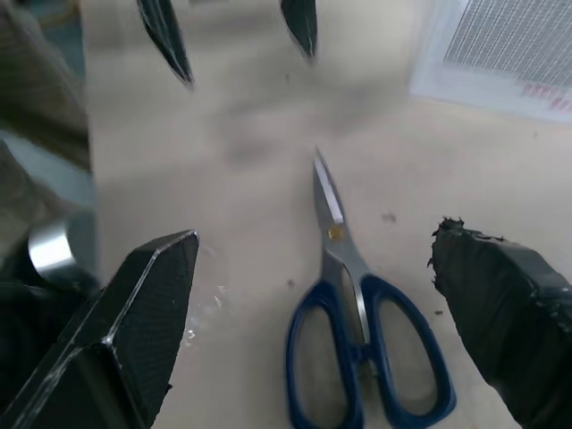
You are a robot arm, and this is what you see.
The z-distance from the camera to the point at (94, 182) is 23.8cm.
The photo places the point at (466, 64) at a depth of 24.2cm.
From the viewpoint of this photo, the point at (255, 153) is 24.7cm away.
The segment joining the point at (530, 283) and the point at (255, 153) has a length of 20.1cm.
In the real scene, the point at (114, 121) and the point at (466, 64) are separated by 25.9cm, point to point.
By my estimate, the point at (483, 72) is 24.4cm from the camera.
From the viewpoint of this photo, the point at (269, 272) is 20.3cm away.
